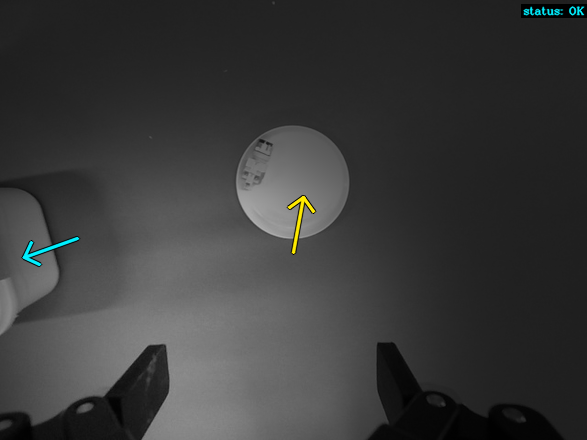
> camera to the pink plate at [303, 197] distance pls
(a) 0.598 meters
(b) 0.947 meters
(a)
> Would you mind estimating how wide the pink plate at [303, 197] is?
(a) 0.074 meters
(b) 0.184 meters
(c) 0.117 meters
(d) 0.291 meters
(b)
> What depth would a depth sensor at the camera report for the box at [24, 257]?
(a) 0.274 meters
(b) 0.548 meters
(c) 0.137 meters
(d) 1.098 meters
(b)
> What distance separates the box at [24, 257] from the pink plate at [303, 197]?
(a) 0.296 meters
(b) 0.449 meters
(b)
